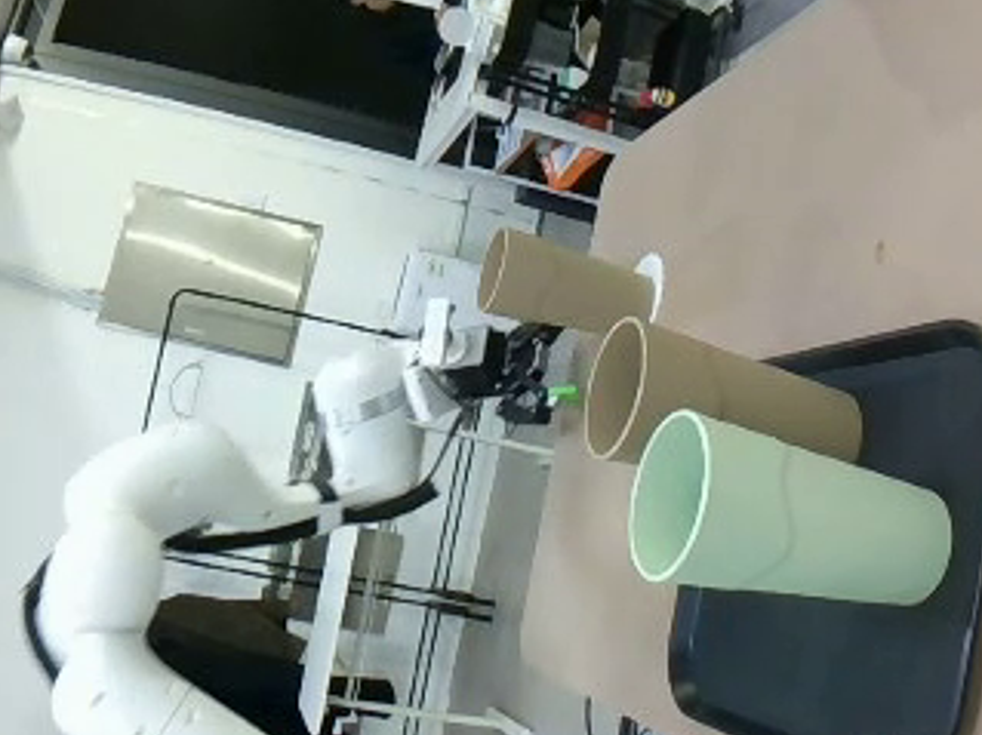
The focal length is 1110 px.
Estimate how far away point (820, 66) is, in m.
0.808
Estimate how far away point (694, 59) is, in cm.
317.5
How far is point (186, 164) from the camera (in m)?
4.371
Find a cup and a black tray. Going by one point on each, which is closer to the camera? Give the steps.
Cup: pixel (737, 512), depth ~ 51.1 cm
Black tray: pixel (811, 681), depth ~ 66.6 cm
Depths: 51.1 < 66.6
Answer: cup
